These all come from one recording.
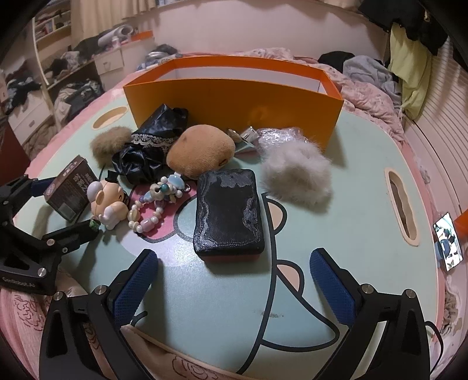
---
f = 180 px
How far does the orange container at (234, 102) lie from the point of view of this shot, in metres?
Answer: 0.146 metres.
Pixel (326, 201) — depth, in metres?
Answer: 0.134 metres.
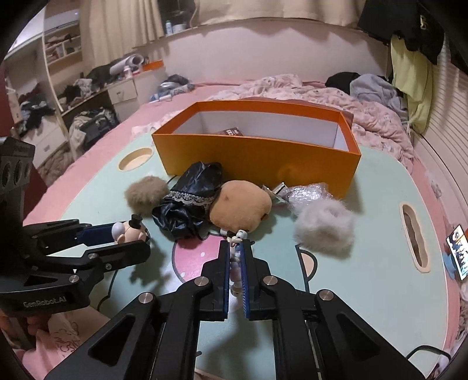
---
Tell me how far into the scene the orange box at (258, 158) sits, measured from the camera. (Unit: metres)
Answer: 0.173 metres.
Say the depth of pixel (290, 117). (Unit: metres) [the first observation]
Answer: 0.142 metres.
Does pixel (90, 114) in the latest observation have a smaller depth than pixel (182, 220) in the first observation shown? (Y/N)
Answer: N.
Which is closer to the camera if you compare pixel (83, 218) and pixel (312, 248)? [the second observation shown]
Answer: Pixel (312, 248).
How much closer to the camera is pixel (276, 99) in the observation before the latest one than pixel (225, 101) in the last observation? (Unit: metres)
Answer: 0.130 metres.
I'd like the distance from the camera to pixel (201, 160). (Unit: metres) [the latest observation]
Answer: 0.202 metres.
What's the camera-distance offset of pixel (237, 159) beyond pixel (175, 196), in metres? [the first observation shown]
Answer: 0.030 metres.
